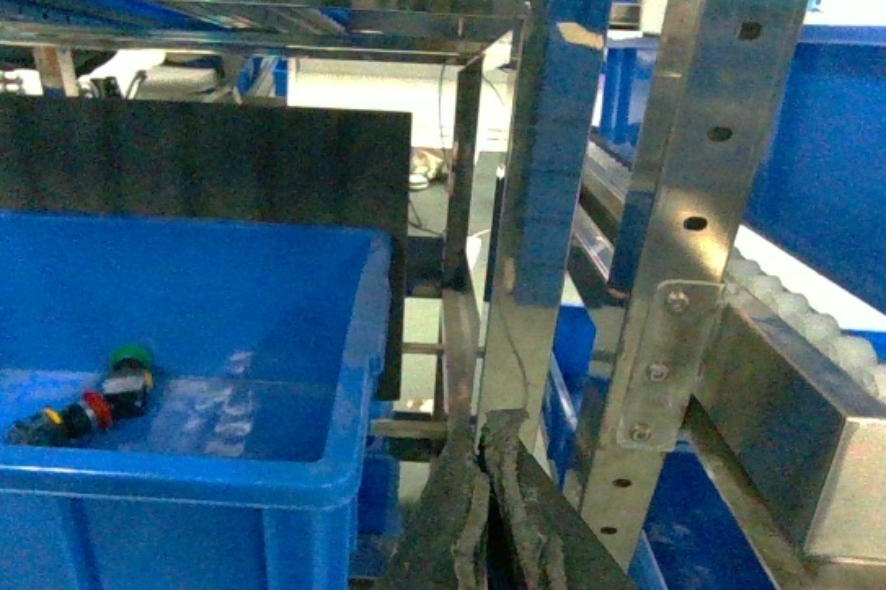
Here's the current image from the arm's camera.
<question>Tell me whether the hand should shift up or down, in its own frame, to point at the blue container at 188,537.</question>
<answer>Down.</answer>
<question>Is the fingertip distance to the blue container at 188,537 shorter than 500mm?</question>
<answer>Yes.</answer>
